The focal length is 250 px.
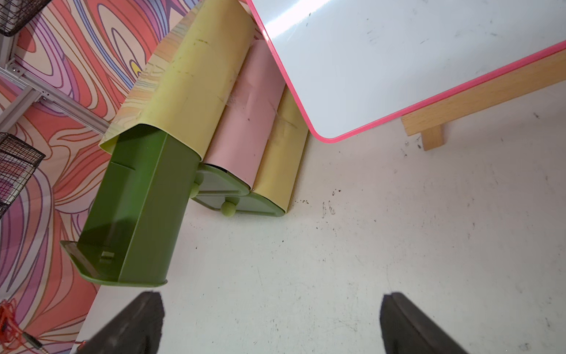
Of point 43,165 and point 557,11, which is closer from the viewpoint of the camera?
point 557,11

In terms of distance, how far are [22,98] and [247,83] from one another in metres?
0.72

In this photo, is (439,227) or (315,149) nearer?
(439,227)

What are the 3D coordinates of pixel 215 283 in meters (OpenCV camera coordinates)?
(-0.111, 0.161, 0.402)

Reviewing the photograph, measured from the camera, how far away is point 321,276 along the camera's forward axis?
297 millimetres

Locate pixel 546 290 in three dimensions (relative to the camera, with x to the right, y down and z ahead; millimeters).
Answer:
(191, 76, 187)

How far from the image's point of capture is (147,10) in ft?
1.50

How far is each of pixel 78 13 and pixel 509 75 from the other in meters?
0.71

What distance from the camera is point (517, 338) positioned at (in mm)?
185

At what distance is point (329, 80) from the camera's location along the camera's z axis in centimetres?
27.6

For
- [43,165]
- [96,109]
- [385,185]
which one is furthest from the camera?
[96,109]

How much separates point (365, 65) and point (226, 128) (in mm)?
165

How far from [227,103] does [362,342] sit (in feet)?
0.89

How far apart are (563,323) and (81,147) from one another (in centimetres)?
100.0

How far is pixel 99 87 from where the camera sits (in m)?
0.66

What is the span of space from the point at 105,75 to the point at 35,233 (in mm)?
429

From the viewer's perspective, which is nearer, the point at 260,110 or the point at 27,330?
the point at 260,110

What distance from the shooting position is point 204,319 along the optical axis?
37.9cm

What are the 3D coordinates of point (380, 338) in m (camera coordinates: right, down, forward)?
(0.089, 0.138, 0.234)

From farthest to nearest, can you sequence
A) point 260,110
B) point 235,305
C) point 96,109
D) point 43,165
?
point 96,109 → point 43,165 → point 235,305 → point 260,110

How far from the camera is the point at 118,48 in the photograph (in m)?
0.54

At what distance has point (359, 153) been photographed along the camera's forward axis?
1.123ft

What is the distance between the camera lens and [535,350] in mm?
178
